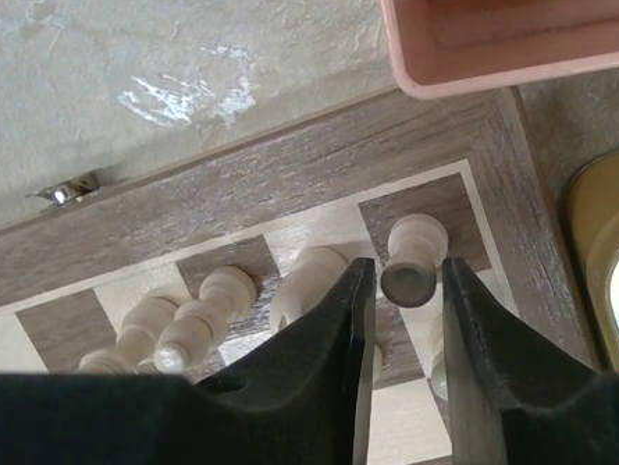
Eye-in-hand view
**Question:** Which is closer to where the photo was taken from, point x=348, y=390 or point x=565, y=141?
**Answer:** I'd say point x=348, y=390.

**Question:** Depth reading at point x=252, y=178?
**Answer:** Approximately 17.9 cm.

**Question:** Please estimate how far point x=533, y=322 lies from point x=156, y=38.
**Answer:** They're about 14.6 cm apart.

**Question:** Which has more distance from the camera: point x=156, y=38 or point x=533, y=322?
**Answer:** The farther one is point x=156, y=38.

**Question:** Does point x=88, y=330 or point x=419, y=249 sit farther from the camera?
**Answer:** The more distant is point x=88, y=330.

